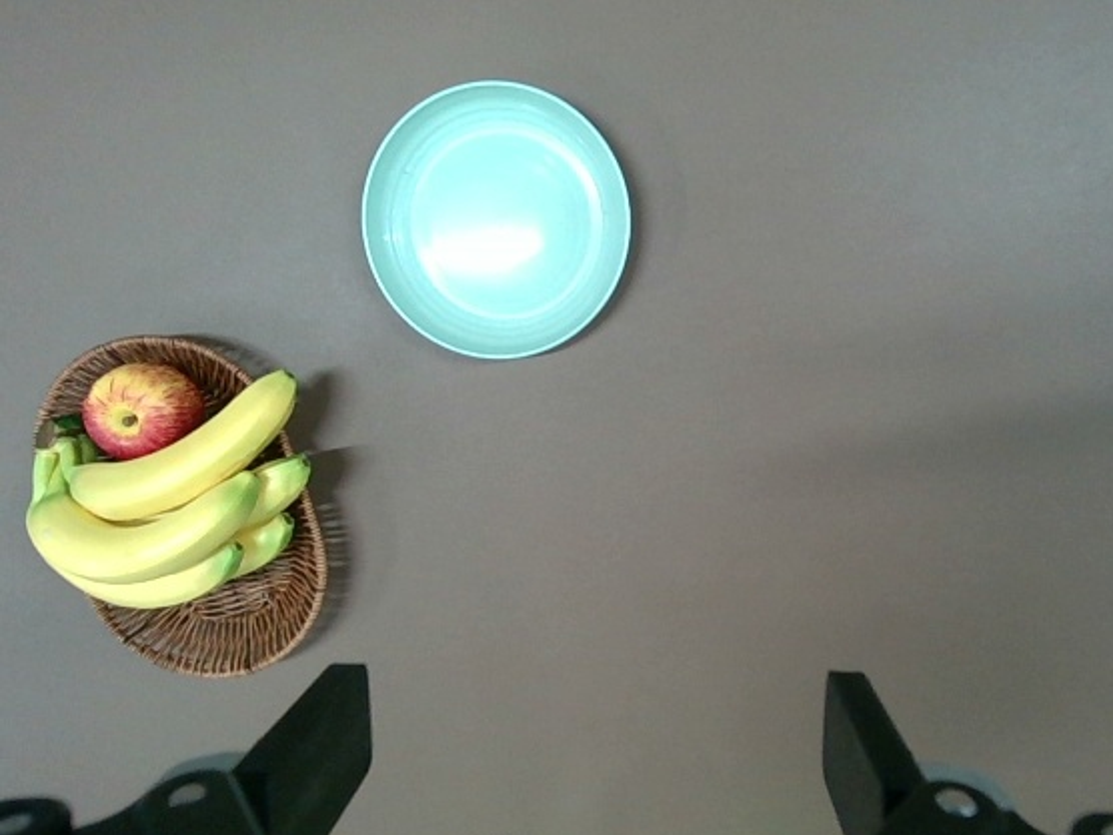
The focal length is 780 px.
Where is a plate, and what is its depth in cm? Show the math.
Position in the image: (495, 213)
Endpoints: (496, 81), (496, 357)
Span in pixels = 357 − 81 = 276 px
Physical span ≈ 19.8 cm
Distance = focal length × physical span / span in pixels = 780 × 19.8 / 276 = 56.0 cm
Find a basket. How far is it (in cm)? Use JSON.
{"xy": [237, 629], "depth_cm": 63.3}
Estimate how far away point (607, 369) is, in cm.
60.3
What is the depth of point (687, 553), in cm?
62.6
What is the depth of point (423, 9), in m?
0.56
